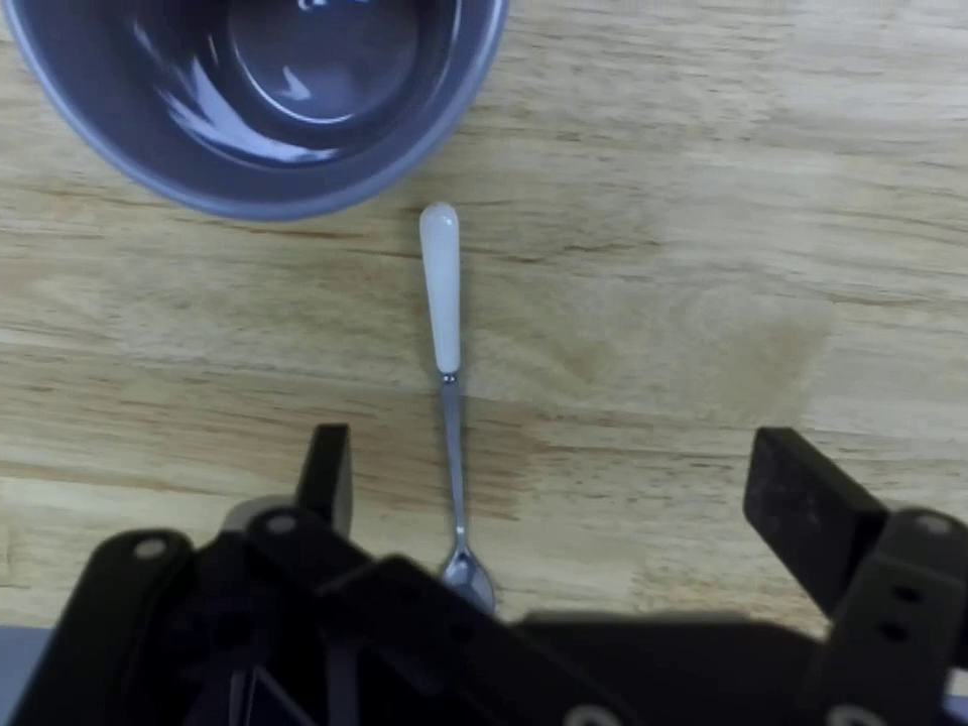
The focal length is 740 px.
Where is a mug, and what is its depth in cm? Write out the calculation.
Pixel: (170, 167)
Opposite edges: (58, 110), (465, 110)
Size in the image = 465 - 58 = 407 px
Real size ≈ 6.9 cm
Distance = focal length · real size / size in the image = 740 · 6.9 / 407 = 12.5 cm
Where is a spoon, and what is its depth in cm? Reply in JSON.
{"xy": [450, 388], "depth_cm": 27.4}
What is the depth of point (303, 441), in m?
0.29
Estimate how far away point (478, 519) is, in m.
0.30
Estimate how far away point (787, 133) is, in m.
0.25
